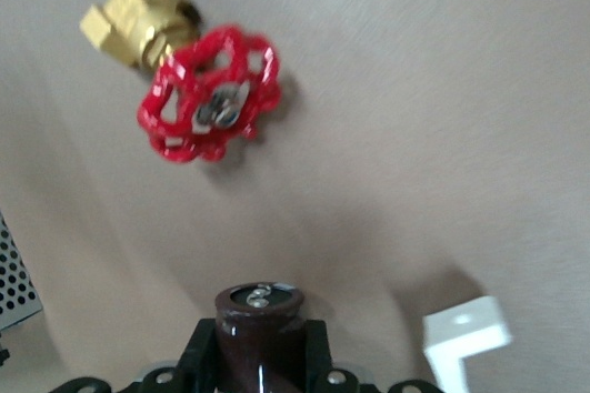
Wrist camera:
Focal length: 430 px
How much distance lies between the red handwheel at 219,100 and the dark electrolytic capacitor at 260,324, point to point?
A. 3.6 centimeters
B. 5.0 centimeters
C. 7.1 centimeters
C
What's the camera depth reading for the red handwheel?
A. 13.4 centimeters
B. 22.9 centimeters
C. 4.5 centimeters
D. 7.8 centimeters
A
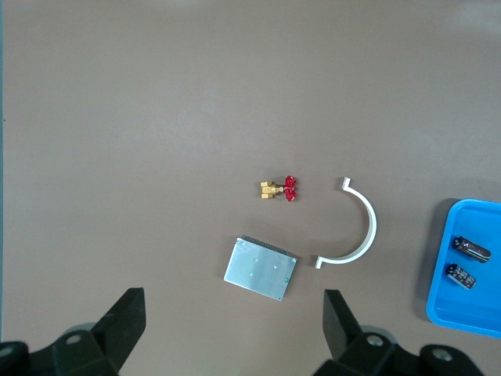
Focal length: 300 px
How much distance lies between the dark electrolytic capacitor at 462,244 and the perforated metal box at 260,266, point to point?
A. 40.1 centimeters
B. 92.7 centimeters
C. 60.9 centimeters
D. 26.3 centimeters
A
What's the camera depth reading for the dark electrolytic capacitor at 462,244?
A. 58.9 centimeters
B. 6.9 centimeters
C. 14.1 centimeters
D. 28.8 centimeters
A
